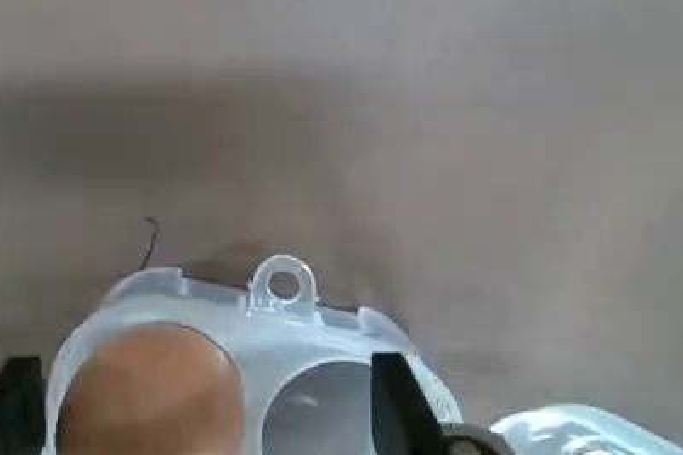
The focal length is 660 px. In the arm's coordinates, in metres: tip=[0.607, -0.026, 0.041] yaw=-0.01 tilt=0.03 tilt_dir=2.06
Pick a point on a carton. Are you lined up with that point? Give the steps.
Carton: at (264, 406)
Where the gripper would land: (212, 367)
Error right in the image ≈ 0.012 m
Error up in the image ≈ -0.011 m
Image right, in the arm's axes = (cos(yaw), sin(yaw)) = (cos(-0.01), sin(-0.01)) = (1.000, -0.010)
Image up, in the arm's axes = (-sin(yaw), cos(yaw)) = (0.010, 1.000)
Move = error right × image right + error up × image up = 0.012 × (1.000, -0.010) + (-0.011) × (0.010, 1.000) = (0.012, -0.011) m
New position = tip + move = (0.607, -0.026) + (0.012, -0.011) = (0.619, -0.037) m
Distance to move = √(0.012² + (-0.011)²) = 0.016 m
Lined up (within 0.02 m)? 0.016 < 0.02, so yes
